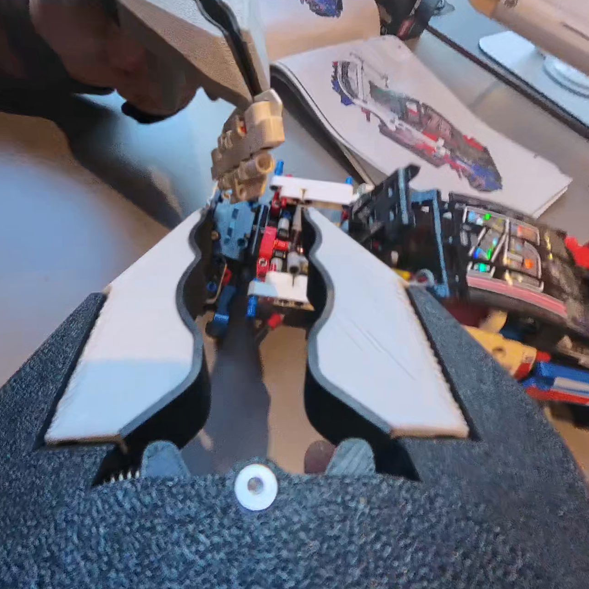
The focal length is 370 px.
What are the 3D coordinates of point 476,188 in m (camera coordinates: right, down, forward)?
(0.161, -0.097, 0.339)

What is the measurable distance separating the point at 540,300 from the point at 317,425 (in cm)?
17.0

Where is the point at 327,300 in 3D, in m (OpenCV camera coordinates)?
(0.008, 0.001, 0.096)

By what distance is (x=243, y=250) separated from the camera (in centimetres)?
20.4

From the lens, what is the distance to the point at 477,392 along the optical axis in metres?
0.08

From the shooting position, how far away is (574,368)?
8.47 inches

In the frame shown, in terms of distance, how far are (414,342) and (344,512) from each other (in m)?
0.04

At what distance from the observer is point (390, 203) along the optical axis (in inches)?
7.44

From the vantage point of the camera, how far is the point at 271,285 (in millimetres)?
198

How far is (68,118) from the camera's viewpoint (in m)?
0.26

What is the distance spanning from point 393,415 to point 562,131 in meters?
0.50

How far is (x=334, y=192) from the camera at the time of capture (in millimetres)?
238

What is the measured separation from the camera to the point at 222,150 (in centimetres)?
14.3

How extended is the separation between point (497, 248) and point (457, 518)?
0.19 m

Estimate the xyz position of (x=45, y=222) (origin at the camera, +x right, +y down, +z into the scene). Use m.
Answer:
(-0.161, -0.047, 0.220)

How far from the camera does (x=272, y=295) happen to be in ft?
0.64

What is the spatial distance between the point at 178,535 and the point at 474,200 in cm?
22.8
